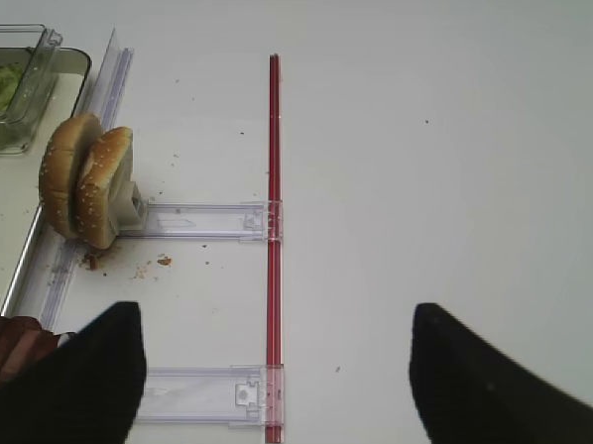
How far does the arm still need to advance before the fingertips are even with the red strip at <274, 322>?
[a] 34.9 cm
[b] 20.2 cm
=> b
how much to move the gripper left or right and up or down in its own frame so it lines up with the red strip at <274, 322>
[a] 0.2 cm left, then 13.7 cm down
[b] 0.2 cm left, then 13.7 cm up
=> a
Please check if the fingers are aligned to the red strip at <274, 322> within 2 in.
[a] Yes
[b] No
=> b
